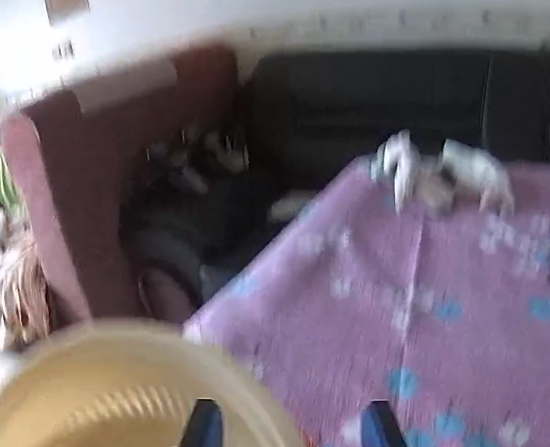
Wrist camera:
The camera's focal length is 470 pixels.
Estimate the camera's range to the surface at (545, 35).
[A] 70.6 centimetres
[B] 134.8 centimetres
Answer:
B
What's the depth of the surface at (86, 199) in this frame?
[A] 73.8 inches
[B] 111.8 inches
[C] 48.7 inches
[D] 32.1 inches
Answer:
C
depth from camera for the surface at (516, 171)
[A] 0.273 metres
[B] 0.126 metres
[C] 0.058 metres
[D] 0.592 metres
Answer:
D
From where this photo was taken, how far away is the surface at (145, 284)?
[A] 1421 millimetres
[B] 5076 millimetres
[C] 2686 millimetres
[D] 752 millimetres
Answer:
A
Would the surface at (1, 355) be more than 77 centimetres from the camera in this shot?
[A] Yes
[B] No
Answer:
A
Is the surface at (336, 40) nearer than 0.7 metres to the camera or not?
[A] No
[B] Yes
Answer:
A
